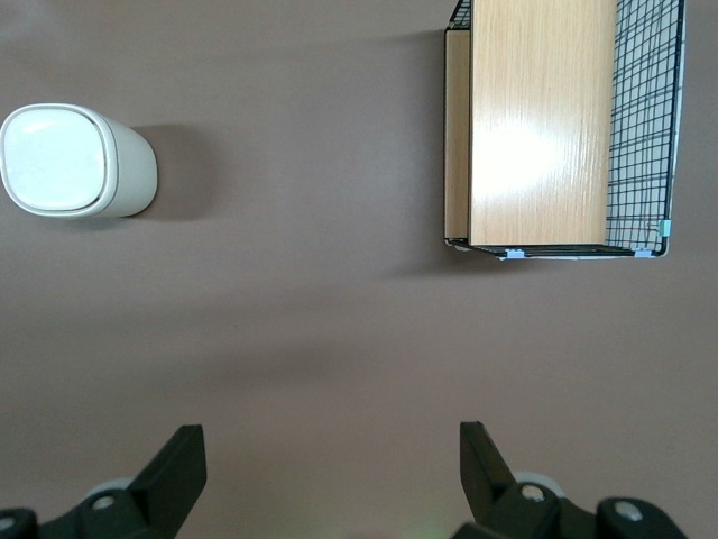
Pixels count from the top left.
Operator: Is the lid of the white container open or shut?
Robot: Shut
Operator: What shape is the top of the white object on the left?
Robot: A rounded square
Operator: At what distance from the camera does the point at (488, 393) appear? [cm]
Robot: 67.1
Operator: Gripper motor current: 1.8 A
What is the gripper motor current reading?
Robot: The gripper motor current is 1.8 A.
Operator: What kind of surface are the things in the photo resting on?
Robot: They are on a plain, smooth, greyish-brown surface.
